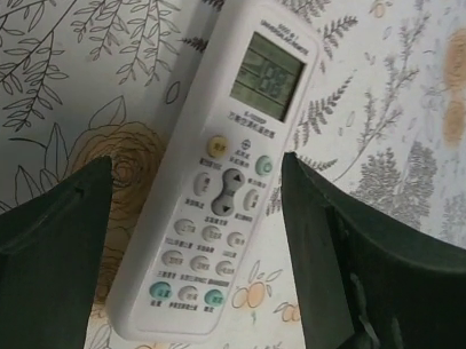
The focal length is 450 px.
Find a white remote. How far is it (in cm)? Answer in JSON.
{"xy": [219, 168], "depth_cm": 16.1}
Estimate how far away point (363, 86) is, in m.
0.235
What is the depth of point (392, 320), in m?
0.063
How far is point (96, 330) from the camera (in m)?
0.167
